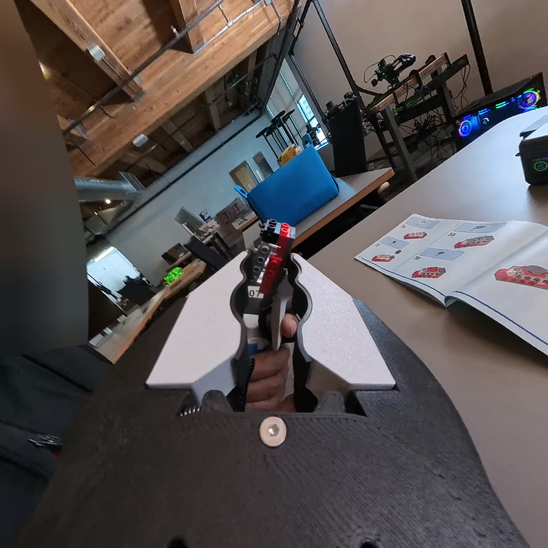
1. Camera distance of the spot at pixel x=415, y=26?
7.9 feet.
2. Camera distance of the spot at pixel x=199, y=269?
8.5 feet.
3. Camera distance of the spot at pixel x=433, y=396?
0.2 feet.
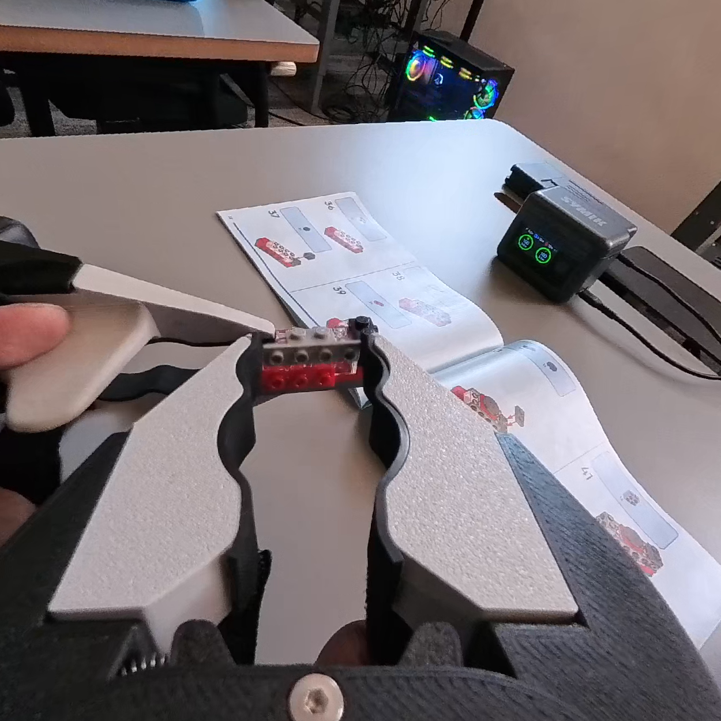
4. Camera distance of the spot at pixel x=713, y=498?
1.0 feet.
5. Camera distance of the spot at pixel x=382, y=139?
1.7 feet.
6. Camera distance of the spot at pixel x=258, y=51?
2.9 feet.
